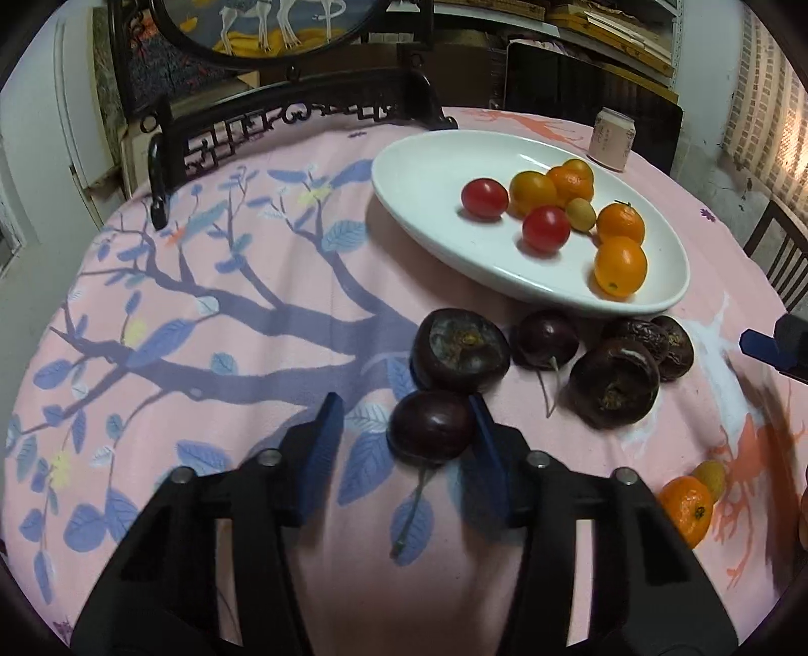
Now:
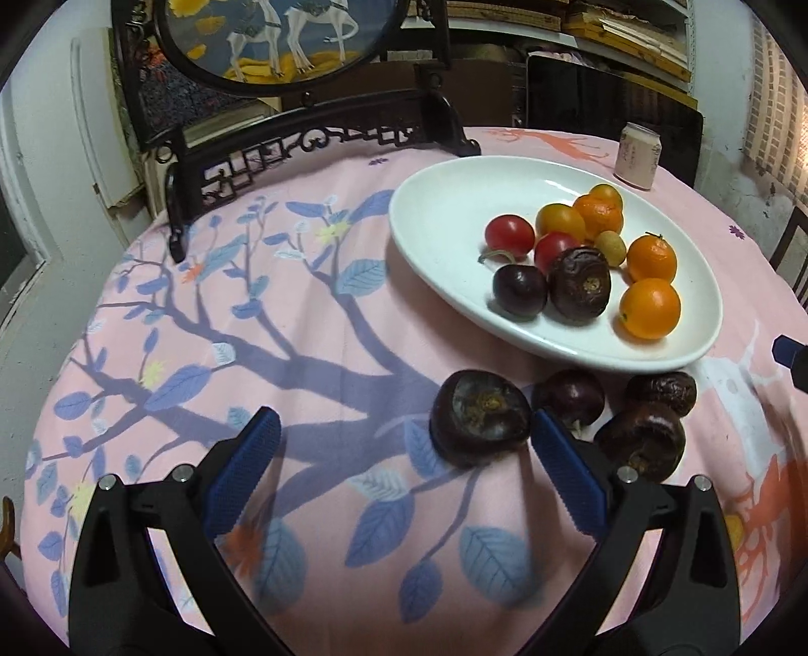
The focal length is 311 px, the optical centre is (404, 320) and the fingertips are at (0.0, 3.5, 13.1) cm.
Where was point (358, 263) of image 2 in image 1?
[342, 224]
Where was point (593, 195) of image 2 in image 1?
[565, 167]
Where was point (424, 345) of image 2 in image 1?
[405, 291]
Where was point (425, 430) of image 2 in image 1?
[406, 367]
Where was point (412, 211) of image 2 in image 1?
[393, 174]
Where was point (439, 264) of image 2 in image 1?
[419, 217]
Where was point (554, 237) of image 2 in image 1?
[526, 203]
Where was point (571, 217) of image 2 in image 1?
[543, 184]
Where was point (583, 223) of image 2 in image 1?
[555, 190]
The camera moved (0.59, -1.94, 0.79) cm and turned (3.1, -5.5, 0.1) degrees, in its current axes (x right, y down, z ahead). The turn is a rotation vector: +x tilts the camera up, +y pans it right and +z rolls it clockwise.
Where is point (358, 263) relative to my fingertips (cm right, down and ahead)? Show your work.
Same point in image 1: (342, 224)
Lens distortion: too large to triangulate
Estimated depth ≈ 20.8 cm
Right of the camera = (x - centre x) × depth / focal length = (358 - 404) × 20.8 / 311 = -3.1 cm
Down from the camera = (y - centre y) × depth / focal length = (263 - 320) × 20.8 / 311 = -3.8 cm
From the fingertips = (right, down, depth) - fingertips = (-3.1, -3.8, 20.8) - (0.0, 3.5, 13.1) = (-3.1, -7.3, 7.7) cm
Between the fingers? no
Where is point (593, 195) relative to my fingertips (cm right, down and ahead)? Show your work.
Same point in image 1: (565, 167)
Lens distortion: too large to triangulate
Estimated depth ≈ 20.1 cm
Right of the camera ≈ 15.2 cm
Down from the camera ≈ -10.1 cm
From the fingertips = (right, down, depth) - fingertips = (15.2, -10.1, 20.1) - (0.0, 3.5, 13.1) = (15.2, -13.6, 7.0) cm
Between the fingers? no
